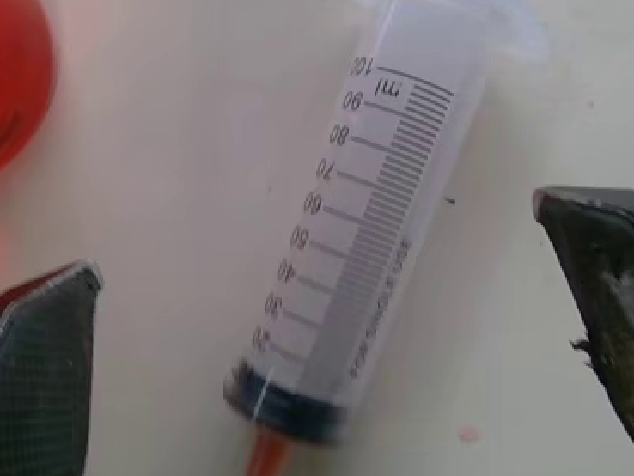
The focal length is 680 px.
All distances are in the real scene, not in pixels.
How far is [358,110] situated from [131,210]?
76mm

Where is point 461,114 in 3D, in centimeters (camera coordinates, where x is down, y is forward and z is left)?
(-2.9, 16.4, -3.4)

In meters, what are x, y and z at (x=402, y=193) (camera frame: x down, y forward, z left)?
(-0.011, 0.165, -0.020)

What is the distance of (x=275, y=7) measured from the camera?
0.197m

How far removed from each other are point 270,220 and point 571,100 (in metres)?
0.090

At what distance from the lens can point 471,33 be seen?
0.161m

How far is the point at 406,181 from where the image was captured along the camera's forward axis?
164 millimetres

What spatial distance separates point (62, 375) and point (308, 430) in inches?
3.65

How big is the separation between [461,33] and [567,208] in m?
0.078

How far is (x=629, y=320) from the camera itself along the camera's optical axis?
0.081m

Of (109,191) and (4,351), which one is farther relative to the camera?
(109,191)

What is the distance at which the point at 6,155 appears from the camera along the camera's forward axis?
19.4cm

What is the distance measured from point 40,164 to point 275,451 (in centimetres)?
10.9

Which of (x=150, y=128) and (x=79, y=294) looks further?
(x=150, y=128)

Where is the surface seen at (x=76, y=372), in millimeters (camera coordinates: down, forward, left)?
(18, 89, 32)

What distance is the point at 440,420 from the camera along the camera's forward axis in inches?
7.56

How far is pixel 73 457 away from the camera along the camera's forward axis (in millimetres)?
82

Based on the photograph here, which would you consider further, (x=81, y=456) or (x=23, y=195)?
(x=23, y=195)

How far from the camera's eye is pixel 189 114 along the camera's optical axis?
198mm

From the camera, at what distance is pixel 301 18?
196mm
